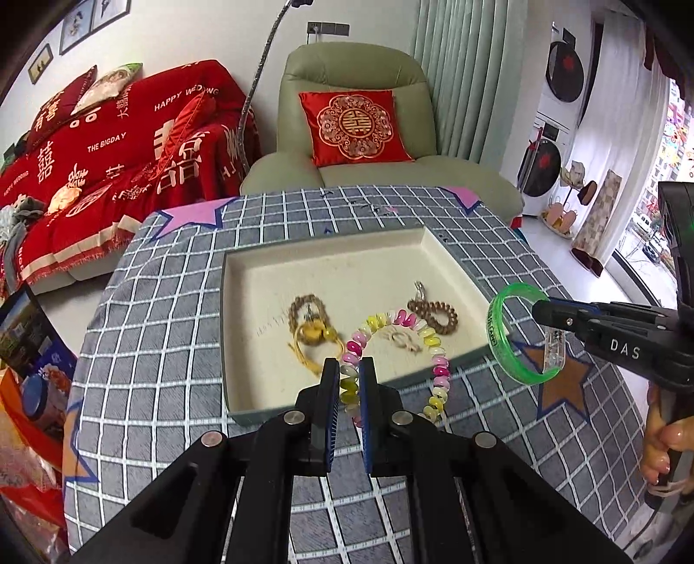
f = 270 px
Of the green armchair seen at (354, 67) and the small beige knot seen at (401, 339), which has the smaller depth?
=> the small beige knot
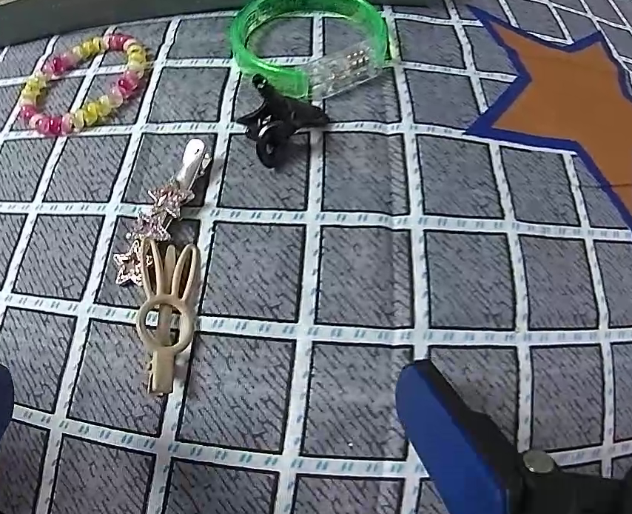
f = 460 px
Of pixel (187, 237) and the orange star seen at (578, 100), which has the smaller depth?
=> pixel (187, 237)
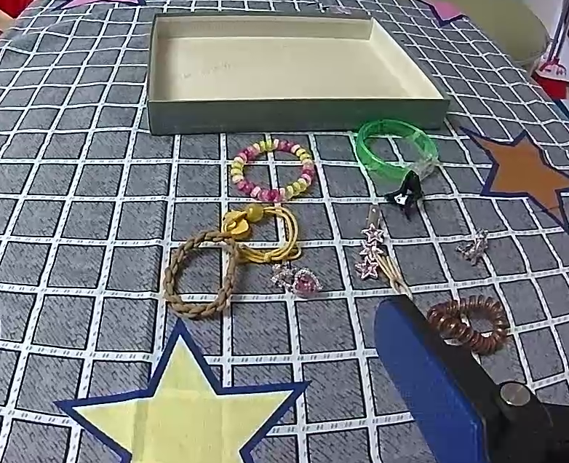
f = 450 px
Of pixel (1, 127) and pixel (28, 224), which has the smaller depth?
=> pixel (28, 224)
